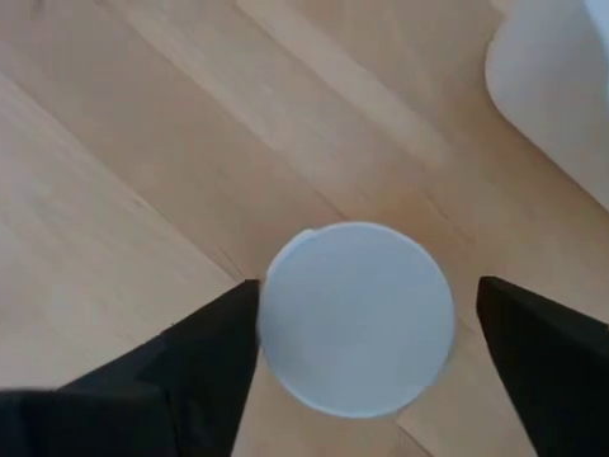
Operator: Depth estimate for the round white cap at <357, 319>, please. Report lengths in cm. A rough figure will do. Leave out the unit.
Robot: 9
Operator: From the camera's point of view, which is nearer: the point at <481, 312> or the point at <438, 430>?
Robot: point at <481, 312>
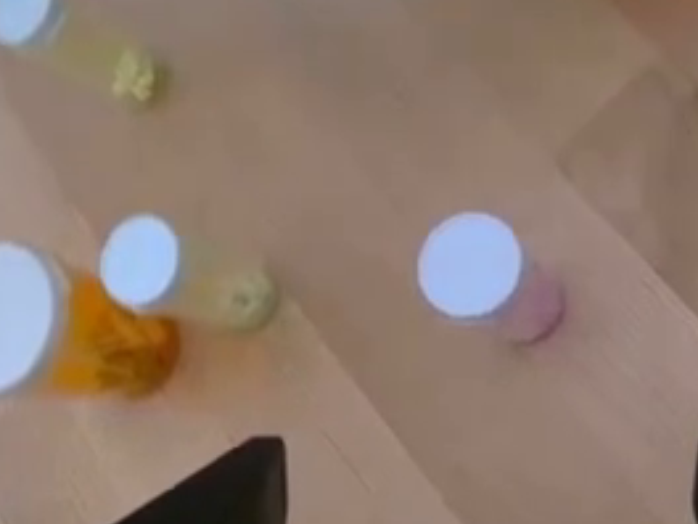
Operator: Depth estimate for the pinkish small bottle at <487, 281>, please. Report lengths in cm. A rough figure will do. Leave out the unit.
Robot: 20
